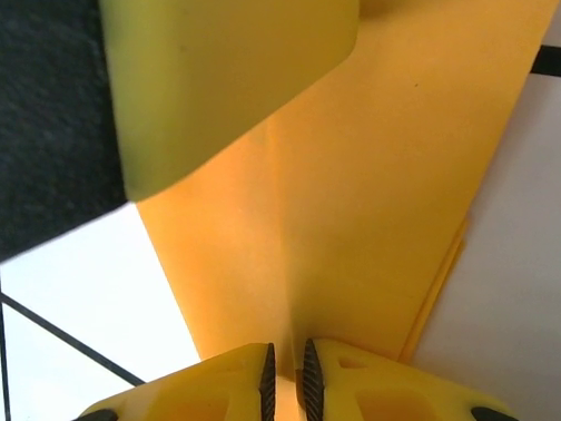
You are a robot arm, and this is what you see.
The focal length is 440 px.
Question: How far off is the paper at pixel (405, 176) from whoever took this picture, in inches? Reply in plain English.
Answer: It's roughly 2.9 inches from the lens.

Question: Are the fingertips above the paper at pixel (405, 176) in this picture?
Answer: No.

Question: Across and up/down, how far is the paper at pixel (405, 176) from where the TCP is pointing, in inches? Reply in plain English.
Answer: It needs 0.7 inches to the right and 1.7 inches up.

